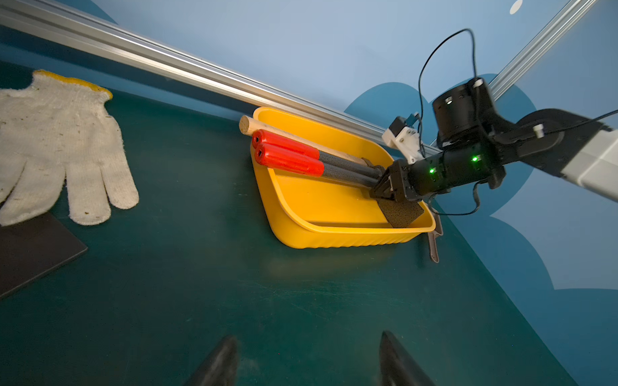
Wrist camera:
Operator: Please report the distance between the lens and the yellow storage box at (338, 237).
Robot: 30.2 cm
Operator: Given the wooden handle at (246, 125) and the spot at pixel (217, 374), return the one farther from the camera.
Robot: the wooden handle at (246, 125)
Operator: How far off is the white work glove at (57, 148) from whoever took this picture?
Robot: 23.9 cm
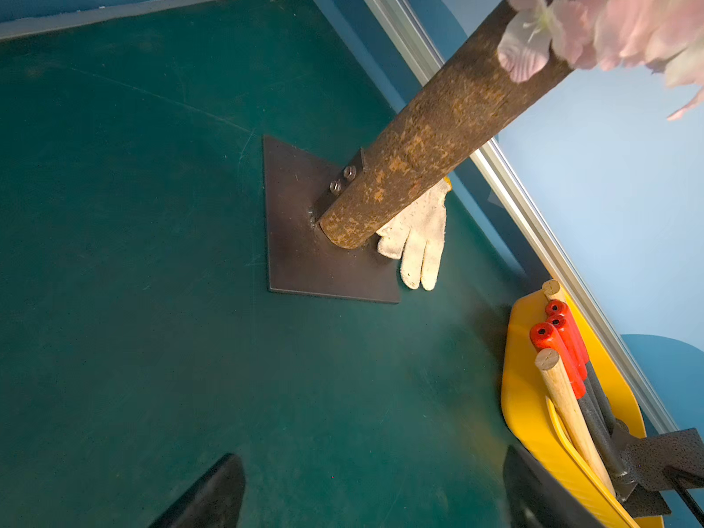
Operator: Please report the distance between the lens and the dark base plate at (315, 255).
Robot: 26.3 cm
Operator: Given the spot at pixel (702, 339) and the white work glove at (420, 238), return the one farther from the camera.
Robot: the spot at pixel (702, 339)
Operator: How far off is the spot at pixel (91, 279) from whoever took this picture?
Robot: 17.2 cm
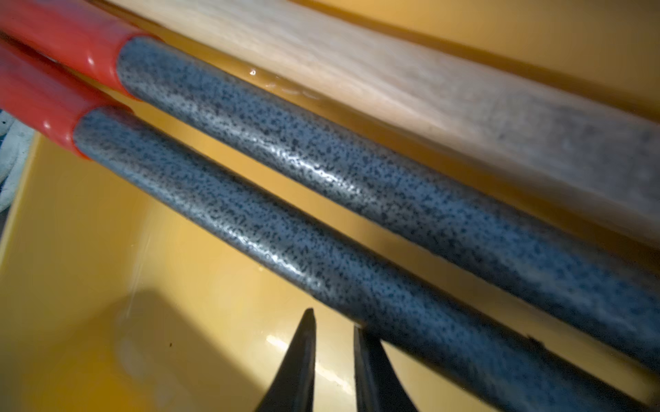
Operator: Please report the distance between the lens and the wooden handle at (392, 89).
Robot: 7.0 cm
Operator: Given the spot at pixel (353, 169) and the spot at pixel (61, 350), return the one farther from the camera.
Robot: the spot at pixel (61, 350)
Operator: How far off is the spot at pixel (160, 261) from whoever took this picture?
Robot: 16.4 cm
